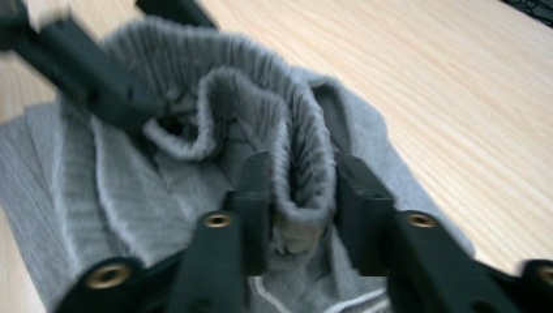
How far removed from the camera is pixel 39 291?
143 millimetres

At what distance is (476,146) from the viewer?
0.221m

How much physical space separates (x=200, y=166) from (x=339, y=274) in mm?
87

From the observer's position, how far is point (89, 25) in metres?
0.268

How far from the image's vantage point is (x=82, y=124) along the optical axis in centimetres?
13.5

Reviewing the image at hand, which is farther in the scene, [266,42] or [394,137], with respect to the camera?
[266,42]

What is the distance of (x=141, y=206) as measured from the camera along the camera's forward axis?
0.414 feet

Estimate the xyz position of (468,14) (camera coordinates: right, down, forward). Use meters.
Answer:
(0.230, -0.169, 0.336)

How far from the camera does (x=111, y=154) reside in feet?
0.420

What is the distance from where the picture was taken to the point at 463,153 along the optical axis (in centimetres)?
21.7

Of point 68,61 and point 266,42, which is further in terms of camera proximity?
point 266,42

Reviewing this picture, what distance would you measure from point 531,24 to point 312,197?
420 millimetres

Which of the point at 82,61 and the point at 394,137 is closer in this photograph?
the point at 82,61

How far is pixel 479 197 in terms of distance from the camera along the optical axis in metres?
0.196

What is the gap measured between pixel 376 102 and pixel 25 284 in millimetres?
259

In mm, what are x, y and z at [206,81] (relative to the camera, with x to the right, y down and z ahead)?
(-27, -30, 112)

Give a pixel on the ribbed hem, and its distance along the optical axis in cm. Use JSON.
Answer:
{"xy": [307, 150], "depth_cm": 9.4}

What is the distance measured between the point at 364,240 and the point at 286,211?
2.2cm
